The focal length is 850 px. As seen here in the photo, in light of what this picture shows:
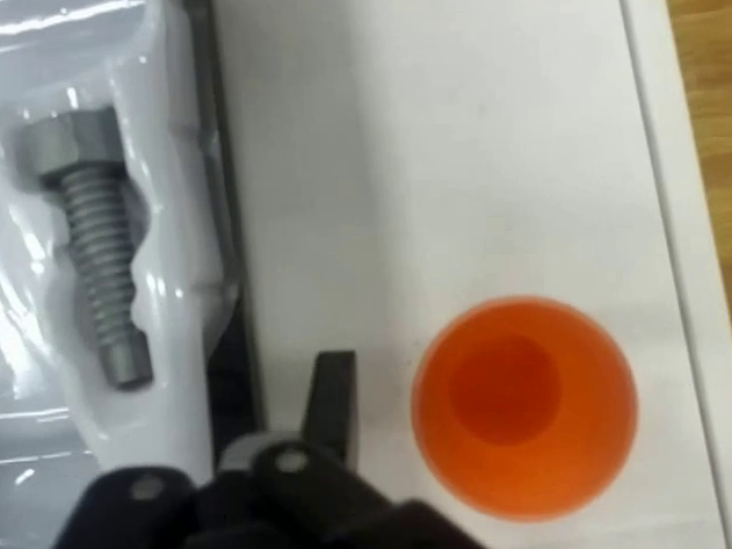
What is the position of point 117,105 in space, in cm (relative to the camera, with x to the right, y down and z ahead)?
(-4.7, -3.2, 16.6)

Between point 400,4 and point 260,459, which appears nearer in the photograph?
point 260,459

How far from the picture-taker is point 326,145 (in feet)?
0.719

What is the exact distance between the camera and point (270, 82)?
22.0 cm

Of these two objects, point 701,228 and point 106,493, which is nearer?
point 106,493

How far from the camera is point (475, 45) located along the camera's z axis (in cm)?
21.8

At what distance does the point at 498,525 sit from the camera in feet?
0.695

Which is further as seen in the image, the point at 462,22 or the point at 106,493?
the point at 462,22

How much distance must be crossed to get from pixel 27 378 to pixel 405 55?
0.396 ft

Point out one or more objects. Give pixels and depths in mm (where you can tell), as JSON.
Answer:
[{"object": "cup", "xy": [529, 410]}, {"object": "grey bolt", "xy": [95, 229], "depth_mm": 167}]

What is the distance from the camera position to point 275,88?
8.67 inches

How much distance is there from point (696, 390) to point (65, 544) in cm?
16.1

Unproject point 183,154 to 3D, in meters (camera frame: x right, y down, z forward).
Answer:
(-0.036, -0.024, 0.170)

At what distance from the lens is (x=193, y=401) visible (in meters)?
0.164

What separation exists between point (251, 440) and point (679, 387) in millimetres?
109

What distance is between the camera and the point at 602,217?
21.4 centimetres

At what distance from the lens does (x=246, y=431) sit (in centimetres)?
17.0

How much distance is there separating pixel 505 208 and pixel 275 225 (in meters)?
0.059
